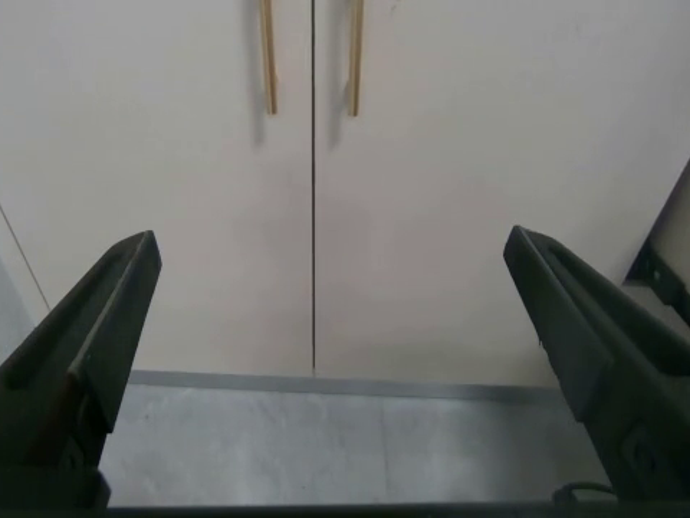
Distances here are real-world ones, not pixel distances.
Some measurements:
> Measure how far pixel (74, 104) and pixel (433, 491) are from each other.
0.76m
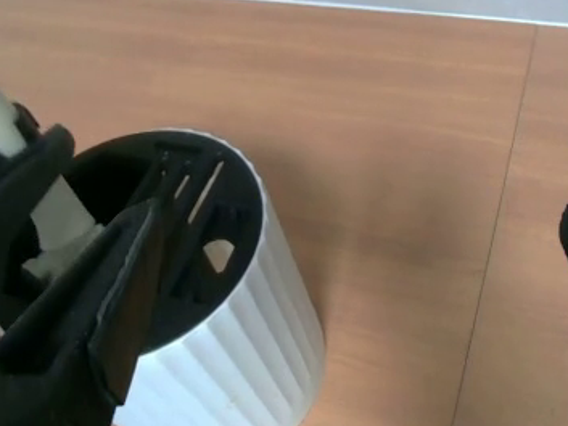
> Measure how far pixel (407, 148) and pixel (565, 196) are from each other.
0.16m
